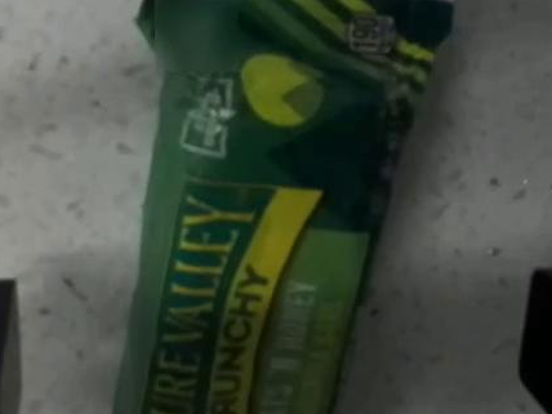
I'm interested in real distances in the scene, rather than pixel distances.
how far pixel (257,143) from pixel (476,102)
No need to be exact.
~2 inches
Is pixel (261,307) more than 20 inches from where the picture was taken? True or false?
false
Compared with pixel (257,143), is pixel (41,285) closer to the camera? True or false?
false
